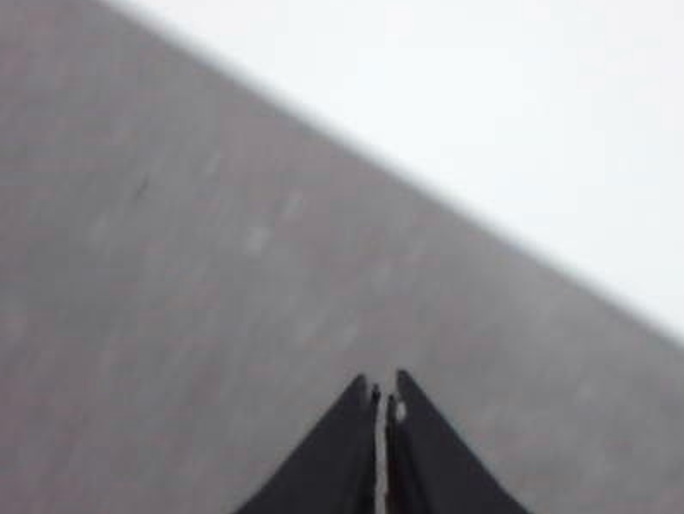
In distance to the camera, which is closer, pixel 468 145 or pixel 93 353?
pixel 93 353

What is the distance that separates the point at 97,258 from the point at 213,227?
99mm

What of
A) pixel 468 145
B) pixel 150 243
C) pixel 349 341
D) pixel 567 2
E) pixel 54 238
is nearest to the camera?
pixel 54 238

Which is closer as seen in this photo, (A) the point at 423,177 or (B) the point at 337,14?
(B) the point at 337,14

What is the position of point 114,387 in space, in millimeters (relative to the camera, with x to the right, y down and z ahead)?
(-95, 55, 338)

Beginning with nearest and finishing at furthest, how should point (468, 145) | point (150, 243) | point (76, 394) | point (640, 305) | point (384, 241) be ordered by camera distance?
1. point (76, 394)
2. point (150, 243)
3. point (384, 241)
4. point (468, 145)
5. point (640, 305)

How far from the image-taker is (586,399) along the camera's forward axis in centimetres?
58.0

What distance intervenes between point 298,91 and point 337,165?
0.084m

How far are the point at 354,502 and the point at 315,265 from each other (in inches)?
16.86

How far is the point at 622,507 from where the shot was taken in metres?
0.486

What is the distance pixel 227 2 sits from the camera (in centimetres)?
67.5

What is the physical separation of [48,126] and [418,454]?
429 mm

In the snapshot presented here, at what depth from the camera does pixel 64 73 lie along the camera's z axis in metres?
0.535

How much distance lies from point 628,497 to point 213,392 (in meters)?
0.290

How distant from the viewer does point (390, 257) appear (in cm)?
59.3

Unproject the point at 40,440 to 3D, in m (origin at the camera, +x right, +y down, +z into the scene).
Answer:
(-0.110, 0.067, 0.298)

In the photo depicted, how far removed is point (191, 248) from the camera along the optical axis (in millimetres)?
451

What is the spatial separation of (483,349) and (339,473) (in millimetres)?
471

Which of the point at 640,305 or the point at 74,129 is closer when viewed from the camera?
the point at 74,129

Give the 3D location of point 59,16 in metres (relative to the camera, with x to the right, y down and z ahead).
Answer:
(-0.217, -0.185, 0.603)

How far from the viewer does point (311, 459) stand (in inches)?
3.85

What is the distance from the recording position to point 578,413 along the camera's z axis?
55.4cm

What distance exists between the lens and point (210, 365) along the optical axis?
38.2 centimetres
